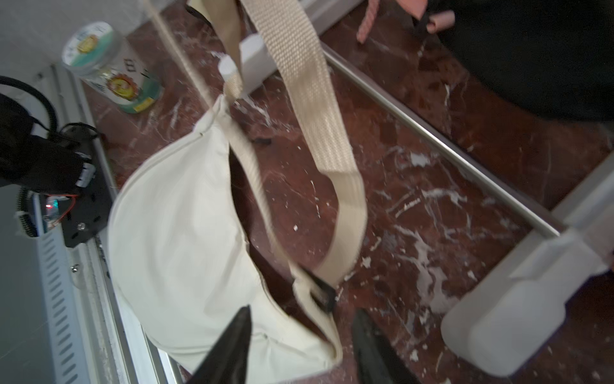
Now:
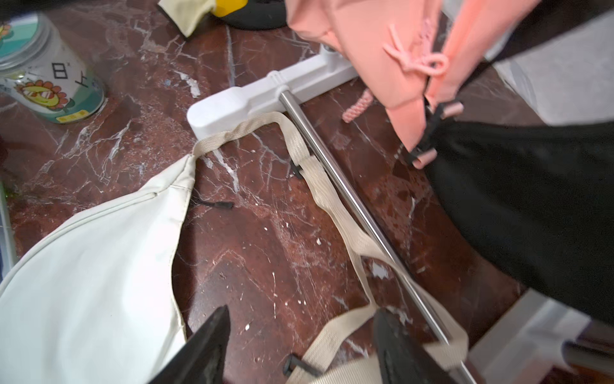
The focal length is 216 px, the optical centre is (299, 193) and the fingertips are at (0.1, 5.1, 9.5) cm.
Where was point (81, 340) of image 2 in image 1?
[170, 252]
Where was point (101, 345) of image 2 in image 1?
[184, 256]
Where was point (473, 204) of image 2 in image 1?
[513, 53]
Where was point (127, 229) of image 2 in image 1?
[186, 165]
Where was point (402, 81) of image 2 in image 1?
out of view
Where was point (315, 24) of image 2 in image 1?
out of view
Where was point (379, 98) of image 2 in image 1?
out of view
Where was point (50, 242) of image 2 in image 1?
[134, 180]
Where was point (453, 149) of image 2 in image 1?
[473, 4]
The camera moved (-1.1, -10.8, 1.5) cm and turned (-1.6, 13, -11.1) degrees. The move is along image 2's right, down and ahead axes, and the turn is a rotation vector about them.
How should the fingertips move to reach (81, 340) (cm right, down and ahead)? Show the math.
In image 1: (170, 252)
Lens distortion: small
Without the rotation = (170, 252) rotated by (1.6, -13, 11.1) degrees = (82, 220)
Parallax in y = 220 - 340 = -120 px
Pixels from centre = 220 - 193 = 27 px
Depth = (focal length · move down - pixels from centre · move ahead) / parallax = (216 · (-10.8) - 27 · 1.5) / (-120) = (-2332.8 - 40.5) / (-120) = -2373.3 / (-120) = 19.8 cm
Right of the camera ≈ -20.1 cm
Down from the camera ≈ 12.6 cm
From the fingertips = (right, down, depth) - fingertips = (-20.1, 12.6, 19.8) - (0.1, 5.1, 9.5) = (-20.2, 7.5, 10.3) cm
If I closed now, would that point be between the fingertips? no
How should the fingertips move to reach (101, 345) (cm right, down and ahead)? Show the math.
In image 1: (184, 256)
Lens distortion: small
Without the rotation = (184, 256) rotated by (1.6, -13, 11.1) degrees = (100, 228)
Parallax in y = 228 - 345 = -117 px
Pixels from centre = 228 - 193 = 35 px
Depth = (focal length · move down - pixels from centre · move ahead) / parallax = (216 · (-10.8) - 35 · 1.5) / (-117) = (-2332.8 - 52.5) / (-117) = -2385.3 / (-117) = 20.4 cm
Right of the camera ≈ -18.8 cm
Down from the camera ≈ 13.5 cm
From the fingertips = (right, down, depth) - fingertips = (-18.8, 13.5, 20.4) - (0.1, 5.1, 9.5) = (-18.9, 8.4, 10.9) cm
If I closed now, would that point be between the fingertips? no
